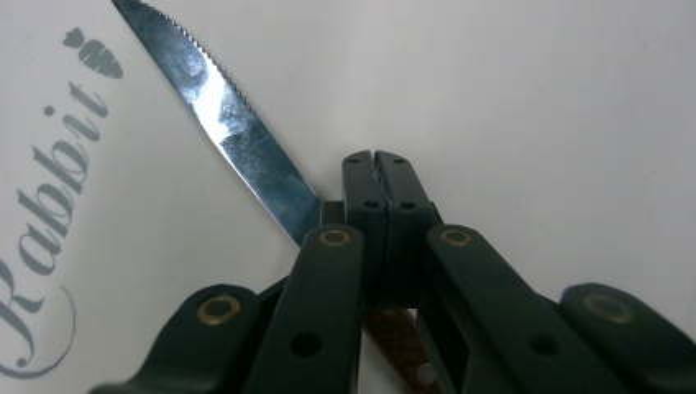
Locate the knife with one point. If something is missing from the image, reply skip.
(222, 115)
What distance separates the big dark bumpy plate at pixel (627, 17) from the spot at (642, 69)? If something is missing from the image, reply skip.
skip
